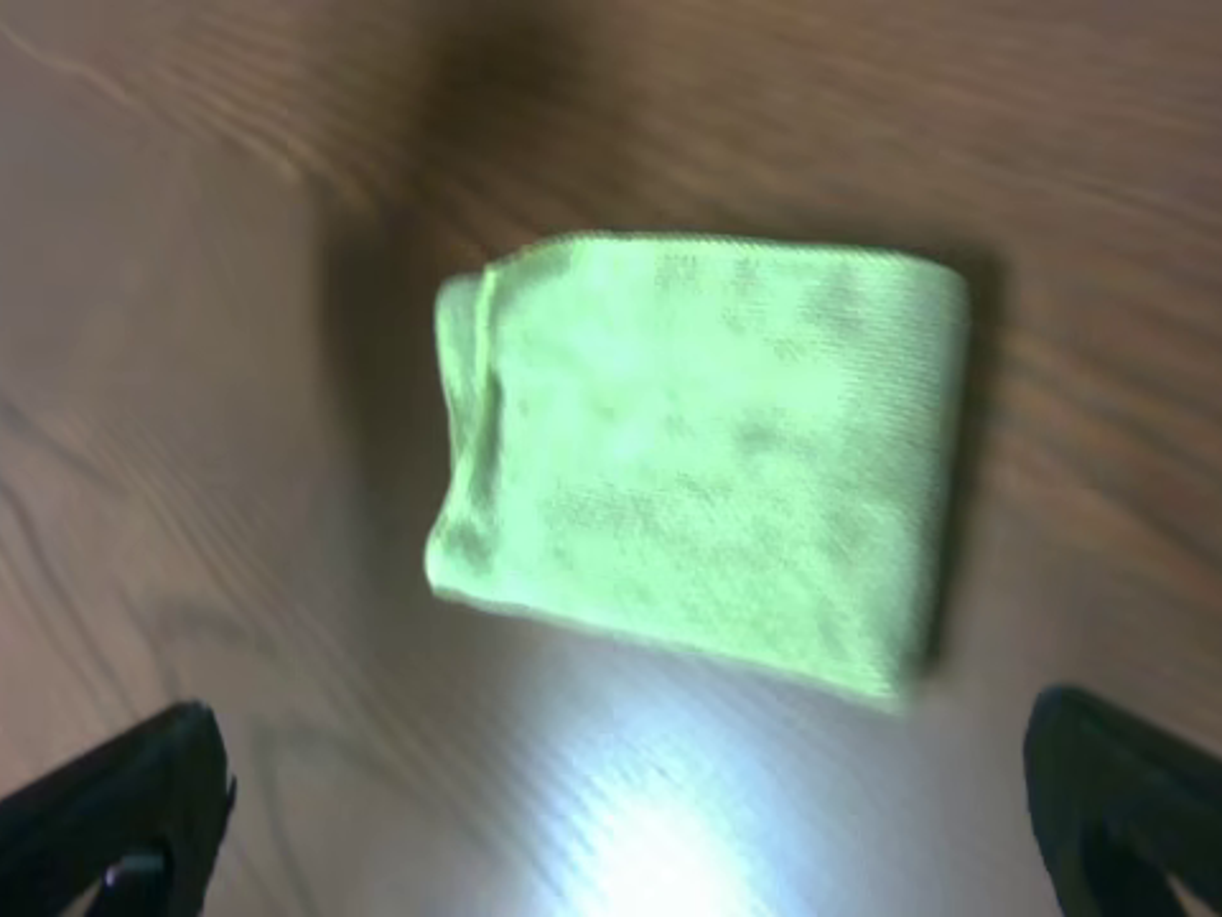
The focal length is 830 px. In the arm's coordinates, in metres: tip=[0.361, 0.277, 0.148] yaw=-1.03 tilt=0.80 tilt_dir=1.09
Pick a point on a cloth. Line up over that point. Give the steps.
Cloth: at (701, 383)
Spot straight below the gripper: (874, 699)
Offset right in the image ≈ -0.032 m
Offset up in the image ≈ 0.083 m
Image right, in the arm's axes = (cos(yaw), sin(yaw)) = (cos(-1.03), sin(-1.03)) = (0.515, -0.857)
Image up, in the arm's axes = (-sin(yaw), cos(yaw)) = (0.857, 0.515)
Move = offset right × image right + offset up × image up = -0.032 × (0.515, -0.857) + 0.083 × (0.857, 0.515) = (0.055, 0.070) m
New position = tip + move = (0.361, 0.277) + (0.055, 0.070) = (0.416, 0.347) m
Distance to move = √(0.055² + 0.070²) = 0.089 m
Already lined up (within 0.02 m)? 0.089 ≥ 0.02, so no
